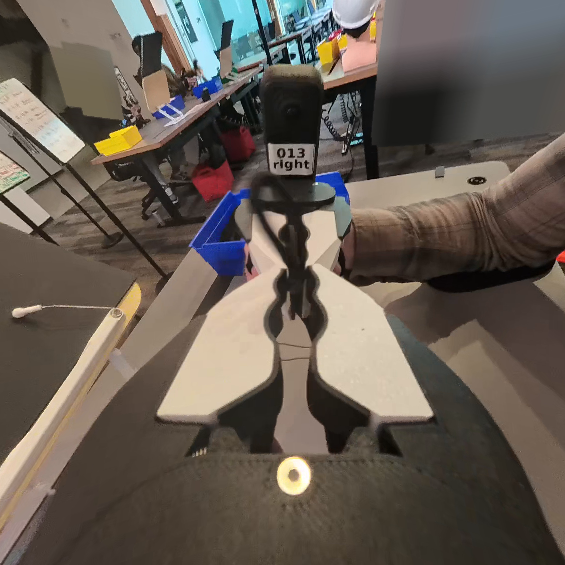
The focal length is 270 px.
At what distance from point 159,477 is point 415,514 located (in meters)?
0.045

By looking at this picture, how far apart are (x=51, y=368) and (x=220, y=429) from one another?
325mm

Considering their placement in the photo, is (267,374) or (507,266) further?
(507,266)

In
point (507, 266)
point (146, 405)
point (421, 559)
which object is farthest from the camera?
point (507, 266)

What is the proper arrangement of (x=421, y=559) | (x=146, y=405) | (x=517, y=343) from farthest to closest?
(x=517, y=343) > (x=146, y=405) > (x=421, y=559)

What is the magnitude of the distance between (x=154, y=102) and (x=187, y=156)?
107.0cm

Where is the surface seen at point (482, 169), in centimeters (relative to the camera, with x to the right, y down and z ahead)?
(45.3, -25.6, 59.3)

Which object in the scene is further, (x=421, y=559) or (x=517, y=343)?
(x=517, y=343)

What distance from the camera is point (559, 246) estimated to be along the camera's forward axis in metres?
0.315

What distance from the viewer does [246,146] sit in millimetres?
3310

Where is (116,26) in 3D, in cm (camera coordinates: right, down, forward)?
(-304.1, -471.7, 526.6)

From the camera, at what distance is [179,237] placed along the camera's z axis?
8.267 feet

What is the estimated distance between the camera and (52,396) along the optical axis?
273mm

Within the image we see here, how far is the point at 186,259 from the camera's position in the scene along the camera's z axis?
2.379 feet

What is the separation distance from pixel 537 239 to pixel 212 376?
0.424 m

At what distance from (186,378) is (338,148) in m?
3.144

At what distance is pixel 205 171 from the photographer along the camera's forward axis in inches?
106.50

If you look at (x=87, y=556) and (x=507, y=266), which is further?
(x=507, y=266)

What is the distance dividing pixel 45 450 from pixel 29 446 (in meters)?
0.022

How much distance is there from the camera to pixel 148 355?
1.715 ft

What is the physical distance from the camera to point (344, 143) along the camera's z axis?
111.23 inches

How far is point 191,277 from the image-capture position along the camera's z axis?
26.10 inches

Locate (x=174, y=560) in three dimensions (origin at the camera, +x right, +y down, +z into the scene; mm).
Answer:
(-16, 41, 39)
